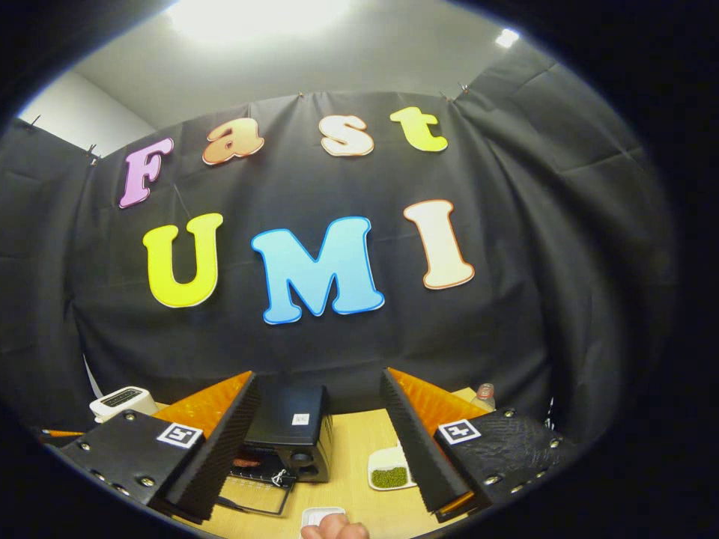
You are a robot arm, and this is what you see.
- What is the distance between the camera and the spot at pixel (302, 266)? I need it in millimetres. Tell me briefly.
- 630 millimetres.
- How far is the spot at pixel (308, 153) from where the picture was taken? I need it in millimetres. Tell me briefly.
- It's 666 millimetres away.
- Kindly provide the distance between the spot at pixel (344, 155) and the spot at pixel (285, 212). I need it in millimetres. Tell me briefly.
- Just about 283 millimetres.
